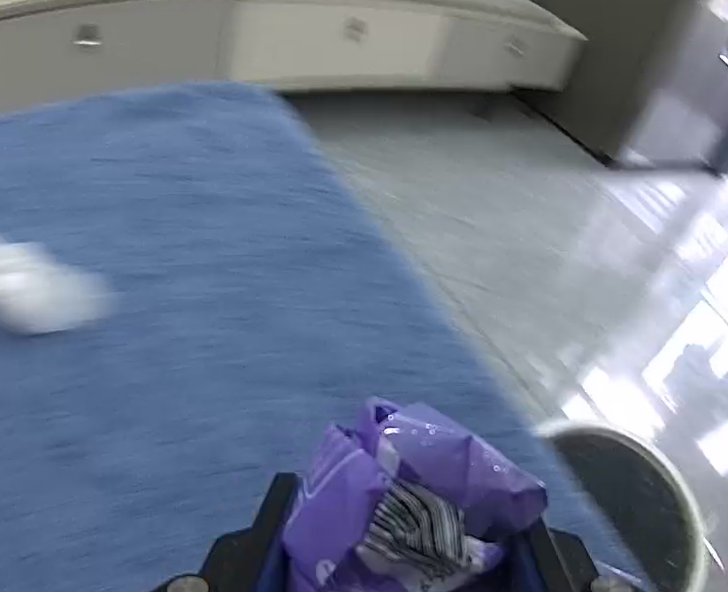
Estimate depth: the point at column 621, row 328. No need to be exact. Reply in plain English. The estimated depth of the point at column 621, row 328 from the camera is 111 cm.
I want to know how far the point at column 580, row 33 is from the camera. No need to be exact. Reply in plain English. The scene depth at the point at column 580, row 33 is 161 cm.
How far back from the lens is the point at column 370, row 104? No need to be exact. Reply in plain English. From the look of it, the point at column 370, row 104 is 157 cm from the camera.
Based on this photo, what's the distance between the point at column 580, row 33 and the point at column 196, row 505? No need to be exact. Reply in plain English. The distance separating the point at column 580, row 33 and the point at column 196, row 505 is roughly 192 cm.
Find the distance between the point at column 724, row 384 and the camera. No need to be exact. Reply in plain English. The camera sees the point at column 724, row 384 at a depth of 107 cm.
